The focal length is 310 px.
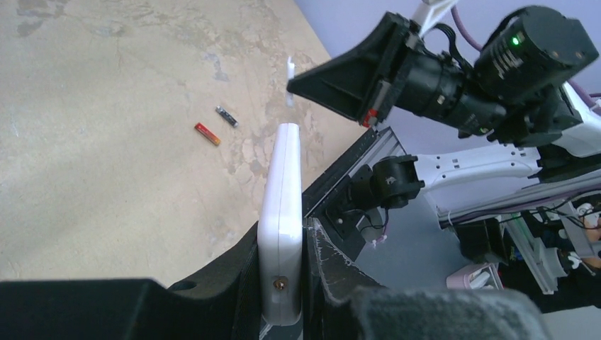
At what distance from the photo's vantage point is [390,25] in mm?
262

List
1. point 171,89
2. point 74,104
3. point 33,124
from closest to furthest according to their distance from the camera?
point 33,124 → point 74,104 → point 171,89

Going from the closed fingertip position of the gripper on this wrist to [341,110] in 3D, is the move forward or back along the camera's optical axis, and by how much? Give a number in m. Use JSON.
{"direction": "forward", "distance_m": 0.169}

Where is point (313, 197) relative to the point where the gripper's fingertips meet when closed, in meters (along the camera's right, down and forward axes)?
(0.023, 0.021, 0.416)

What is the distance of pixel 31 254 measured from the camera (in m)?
0.290

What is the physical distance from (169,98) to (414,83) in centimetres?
34.0

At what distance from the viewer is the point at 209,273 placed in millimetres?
81

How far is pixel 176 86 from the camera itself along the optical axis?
0.454 metres

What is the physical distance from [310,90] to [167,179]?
22.6 centimetres

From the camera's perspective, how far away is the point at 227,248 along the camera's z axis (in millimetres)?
423

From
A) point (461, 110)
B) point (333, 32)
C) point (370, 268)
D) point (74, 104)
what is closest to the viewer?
point (461, 110)

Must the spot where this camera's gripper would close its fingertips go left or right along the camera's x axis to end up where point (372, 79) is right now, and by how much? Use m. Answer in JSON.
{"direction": "right", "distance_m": 0.072}

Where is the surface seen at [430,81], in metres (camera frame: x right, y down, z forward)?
(0.116, -0.085, 0.279)

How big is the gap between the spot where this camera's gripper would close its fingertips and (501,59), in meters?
0.219

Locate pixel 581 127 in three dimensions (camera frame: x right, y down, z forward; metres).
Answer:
(0.338, -0.056, 0.368)

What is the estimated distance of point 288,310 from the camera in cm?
11.5

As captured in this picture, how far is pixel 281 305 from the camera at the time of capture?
0.375 ft

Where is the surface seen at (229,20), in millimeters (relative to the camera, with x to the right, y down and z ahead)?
(-144, -292, 578)

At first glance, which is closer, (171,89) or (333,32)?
(171,89)

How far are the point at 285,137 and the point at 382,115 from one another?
142 mm

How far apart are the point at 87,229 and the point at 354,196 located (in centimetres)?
42.9

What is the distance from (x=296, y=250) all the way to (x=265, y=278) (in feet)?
0.047

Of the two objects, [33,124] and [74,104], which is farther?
[74,104]

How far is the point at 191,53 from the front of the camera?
49.2 cm

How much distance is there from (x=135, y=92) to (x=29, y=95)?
0.358 feet

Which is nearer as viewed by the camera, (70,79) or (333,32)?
(70,79)

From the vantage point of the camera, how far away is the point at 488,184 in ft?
2.526
